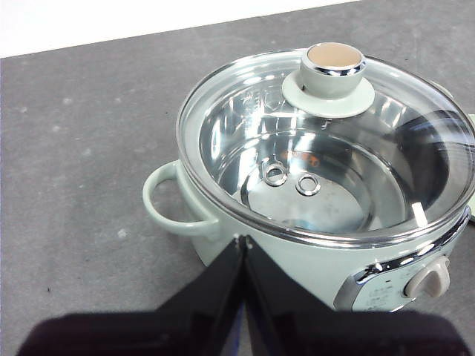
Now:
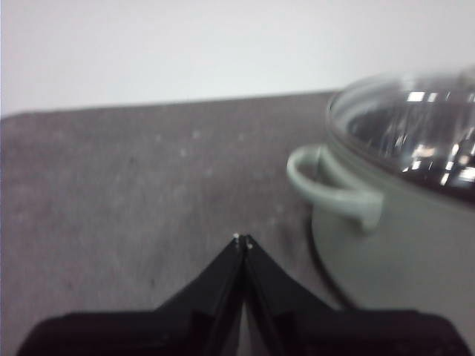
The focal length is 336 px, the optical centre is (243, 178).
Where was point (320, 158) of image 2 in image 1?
[175, 176]
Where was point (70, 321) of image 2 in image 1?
on the gripper
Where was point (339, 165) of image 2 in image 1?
[189, 186]
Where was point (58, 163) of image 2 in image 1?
out of view
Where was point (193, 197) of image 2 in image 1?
[75, 185]
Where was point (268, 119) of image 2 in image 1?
[145, 70]
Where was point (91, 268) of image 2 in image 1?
out of view
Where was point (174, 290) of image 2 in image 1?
[70, 292]
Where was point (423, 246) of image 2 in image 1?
hidden
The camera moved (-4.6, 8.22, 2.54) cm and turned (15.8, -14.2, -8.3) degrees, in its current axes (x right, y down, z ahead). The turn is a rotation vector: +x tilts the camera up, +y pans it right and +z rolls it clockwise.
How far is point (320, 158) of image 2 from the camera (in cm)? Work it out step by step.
In image 1: (175, 176)
Lens distortion: small
With the camera's turn undone = (175, 176) rotated by (-15.8, 14.2, 8.3) degrees = (253, 266)
Disparity in y = 266 - 158 = 108 px
Pixels from centre = 266 - 178 = 88 px
Depth = (focal length * move down - pixels from centre * move ahead) / disparity = (336 * 8.22 - 88 * 2.54) / 108 = (2761.92 - 223.52) / 108 = 2538.4 / 108 = 23.5 cm
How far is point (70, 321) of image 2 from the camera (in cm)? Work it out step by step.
In image 1: it moves with the camera, so can't triangulate
Depth by eye: about 5.6 cm
